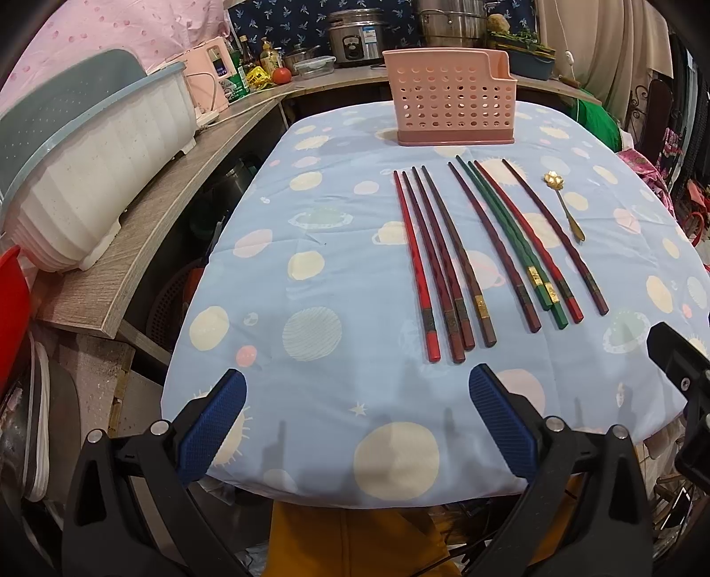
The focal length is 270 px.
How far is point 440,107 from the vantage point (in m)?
0.300

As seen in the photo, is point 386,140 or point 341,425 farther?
point 386,140

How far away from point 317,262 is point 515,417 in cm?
20.8

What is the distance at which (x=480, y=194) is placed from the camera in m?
0.267

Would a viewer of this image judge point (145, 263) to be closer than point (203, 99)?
Yes

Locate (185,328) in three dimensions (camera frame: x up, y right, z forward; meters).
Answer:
(-0.040, -0.170, 0.233)

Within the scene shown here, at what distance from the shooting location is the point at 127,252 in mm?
227

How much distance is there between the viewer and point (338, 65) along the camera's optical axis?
0.821 metres

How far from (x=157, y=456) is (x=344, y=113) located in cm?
63.6

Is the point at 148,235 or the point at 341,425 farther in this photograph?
the point at 148,235

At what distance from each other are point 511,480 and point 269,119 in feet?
2.943

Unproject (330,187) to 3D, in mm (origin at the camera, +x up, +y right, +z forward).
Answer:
(124, -31, 320)

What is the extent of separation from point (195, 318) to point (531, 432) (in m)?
0.276

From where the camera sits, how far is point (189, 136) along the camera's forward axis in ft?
1.261

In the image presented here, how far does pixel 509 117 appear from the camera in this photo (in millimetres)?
295

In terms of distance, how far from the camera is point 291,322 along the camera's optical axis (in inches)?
8.46

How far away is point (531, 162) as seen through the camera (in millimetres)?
288

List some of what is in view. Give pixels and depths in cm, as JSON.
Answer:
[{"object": "pink perforated utensil holder", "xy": [451, 108], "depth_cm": 30.0}, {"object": "gold flower-bowl spoon", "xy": [564, 204], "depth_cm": 23.4}, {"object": "blue planet-print tablecloth", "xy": [310, 248], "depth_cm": 26.1}, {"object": "wooden side counter", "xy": [147, 231], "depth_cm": 24.1}]
